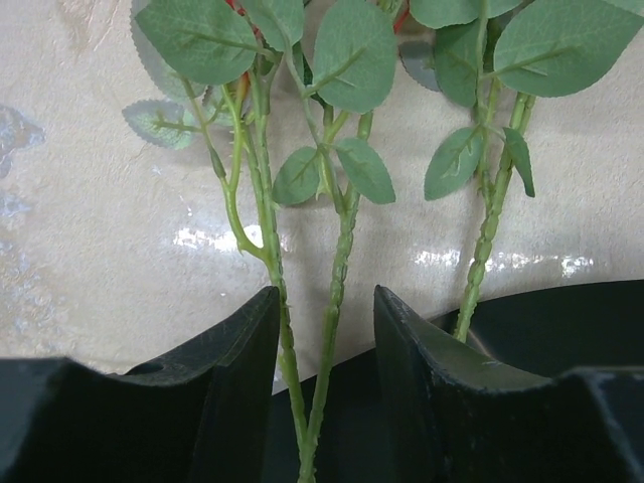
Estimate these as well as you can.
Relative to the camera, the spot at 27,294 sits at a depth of 19.6 centimeters.
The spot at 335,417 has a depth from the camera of 17.0 centimeters.
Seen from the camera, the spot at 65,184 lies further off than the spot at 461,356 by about 11.4 centimeters.
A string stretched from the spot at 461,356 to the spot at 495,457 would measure 3.5 centimeters.
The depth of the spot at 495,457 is 4.8 centimeters.
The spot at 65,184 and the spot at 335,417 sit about 17.2 centimeters from each other.
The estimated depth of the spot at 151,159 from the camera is 19.1 centimeters.
